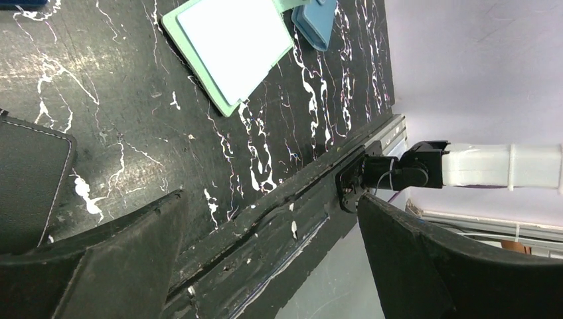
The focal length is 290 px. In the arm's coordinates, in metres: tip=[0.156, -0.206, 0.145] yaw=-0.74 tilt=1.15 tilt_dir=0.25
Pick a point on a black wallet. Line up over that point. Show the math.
Black wallet: pixel (38, 149)
Where the gripper would land: (144, 182)
Gap right in the image ≈ -0.073 m
Gap up in the image ≈ 0.025 m
Image right, in the arm's axes = (cos(yaw), sin(yaw)) = (cos(-0.74), sin(-0.74)) = (0.738, -0.674)
Image up, in the arm's axes = (-sin(yaw), cos(yaw)) = (0.674, 0.738)
Move = gap right × image right + gap up × image up = -0.073 × (0.738, -0.674) + 0.025 × (0.674, 0.738) = (-0.037, 0.068) m
New position = tip + move = (0.156, -0.206) + (-0.037, 0.068) = (0.119, -0.138) m
Length of the move = √((-0.037)² + 0.068²) = 0.077 m
Already lined up (within 0.02 m)? 0.077 ≥ 0.02, so no
